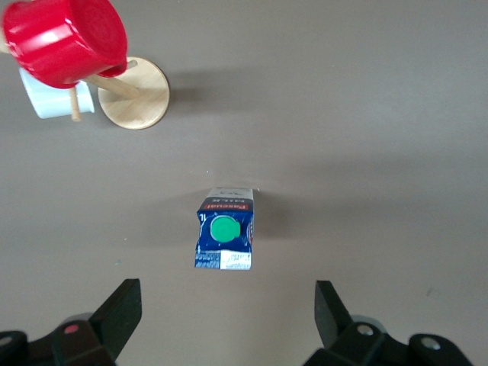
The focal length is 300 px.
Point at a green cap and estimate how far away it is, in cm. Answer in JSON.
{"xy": [224, 228], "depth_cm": 36.6}
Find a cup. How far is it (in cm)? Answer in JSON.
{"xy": [51, 102], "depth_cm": 36.8}
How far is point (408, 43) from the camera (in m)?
0.521
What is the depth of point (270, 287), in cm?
59.2
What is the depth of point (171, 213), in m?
0.569
